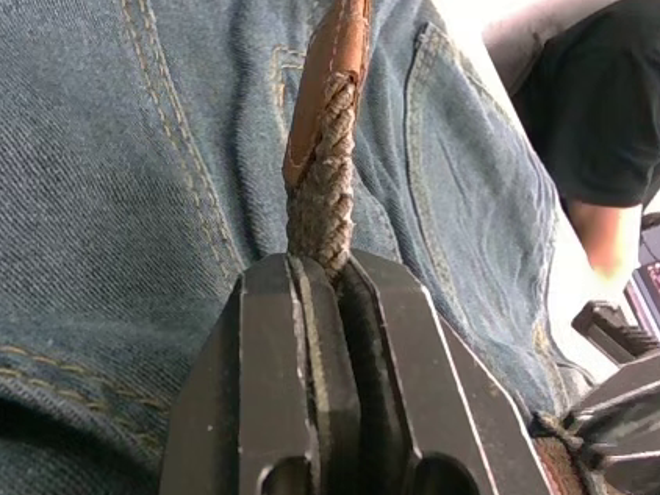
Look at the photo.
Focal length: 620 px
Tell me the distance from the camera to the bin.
I'd need a view that shows the bin, and this one doesn't.
camera to the braided belt distance pls
The estimated depth of the braided belt from the camera is 9.2cm.
